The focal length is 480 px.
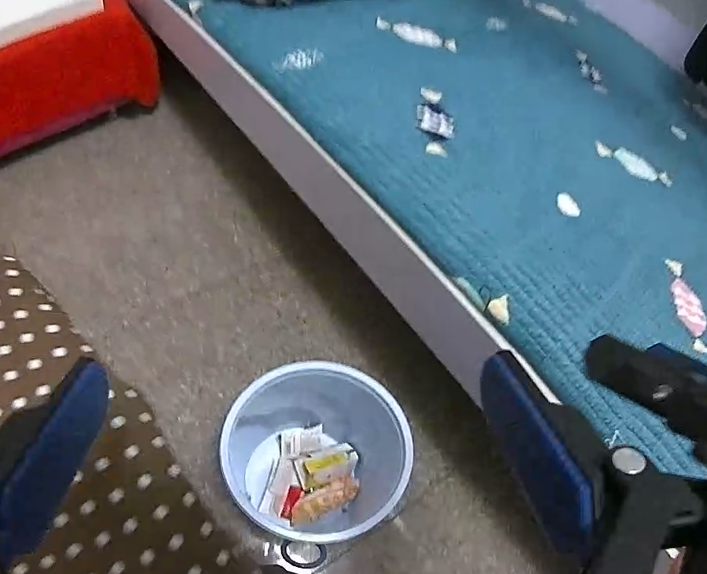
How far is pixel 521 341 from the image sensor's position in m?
0.555

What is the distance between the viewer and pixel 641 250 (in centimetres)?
66.5

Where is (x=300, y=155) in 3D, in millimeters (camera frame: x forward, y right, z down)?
(743, -82, -207)

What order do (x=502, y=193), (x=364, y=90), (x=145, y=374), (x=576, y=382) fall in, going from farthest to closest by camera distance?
(x=145, y=374) > (x=364, y=90) > (x=502, y=193) > (x=576, y=382)

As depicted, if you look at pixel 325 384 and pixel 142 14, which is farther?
pixel 142 14

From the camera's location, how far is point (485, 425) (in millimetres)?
936

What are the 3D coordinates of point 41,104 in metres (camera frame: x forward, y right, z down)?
(0.951, -0.768, -0.437)

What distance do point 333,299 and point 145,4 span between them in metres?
0.879

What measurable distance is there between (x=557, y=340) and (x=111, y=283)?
862 millimetres

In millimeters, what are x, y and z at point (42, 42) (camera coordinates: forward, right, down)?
(830, -705, -548)

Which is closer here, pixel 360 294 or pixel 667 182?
pixel 667 182

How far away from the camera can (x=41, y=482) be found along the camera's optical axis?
0.237 ft

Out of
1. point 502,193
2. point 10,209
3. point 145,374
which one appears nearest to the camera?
point 502,193

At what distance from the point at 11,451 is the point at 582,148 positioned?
2.947ft

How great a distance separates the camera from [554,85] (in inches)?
34.95

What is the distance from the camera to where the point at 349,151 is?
67.2cm

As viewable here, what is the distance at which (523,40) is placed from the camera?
98.4 centimetres

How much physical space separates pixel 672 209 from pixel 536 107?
326 millimetres

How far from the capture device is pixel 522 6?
1113mm

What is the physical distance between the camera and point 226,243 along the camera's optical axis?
41.56 inches

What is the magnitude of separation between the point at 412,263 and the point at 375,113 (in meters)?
0.256

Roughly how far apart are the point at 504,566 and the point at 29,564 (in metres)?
0.907
